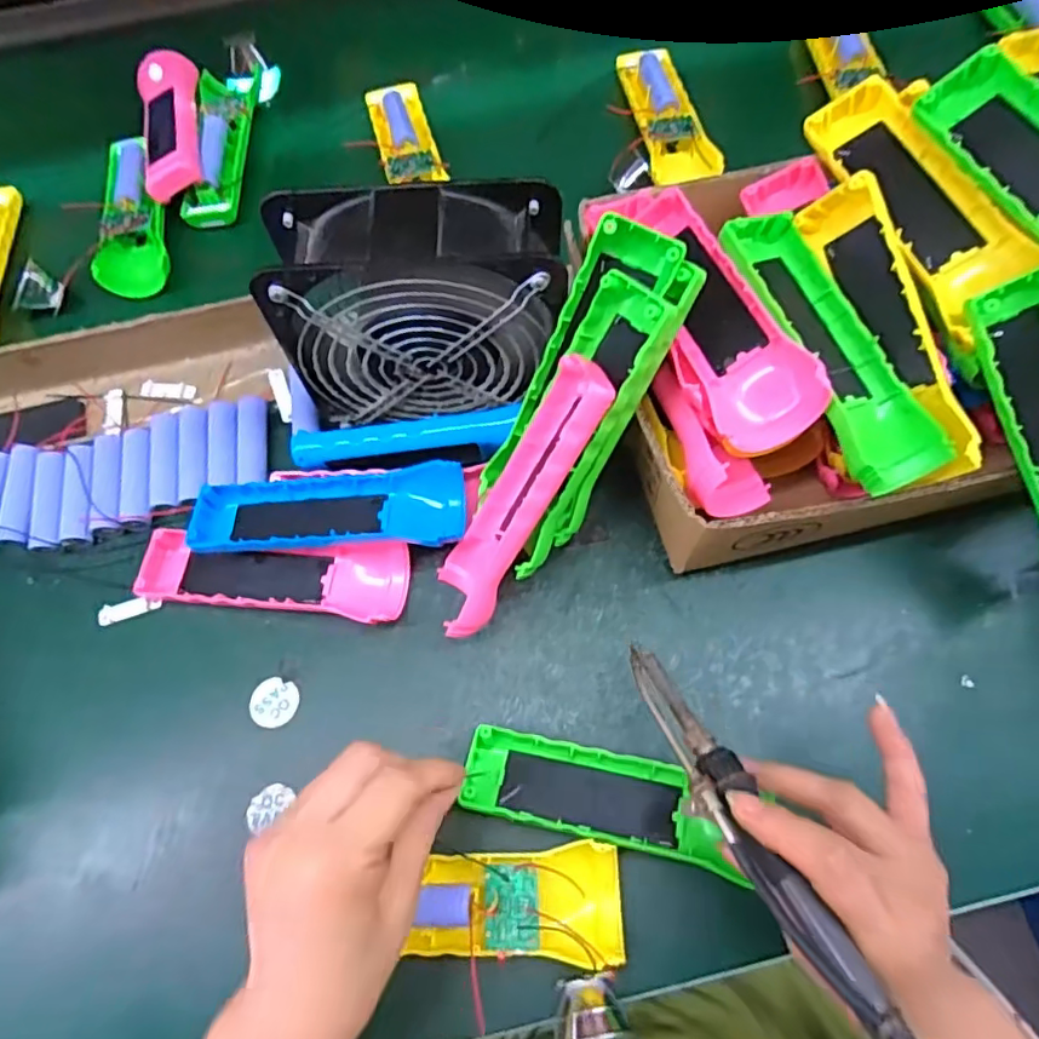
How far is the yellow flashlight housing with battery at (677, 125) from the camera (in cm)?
52.5
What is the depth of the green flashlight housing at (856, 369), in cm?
33.6
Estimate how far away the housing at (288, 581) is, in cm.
39.9
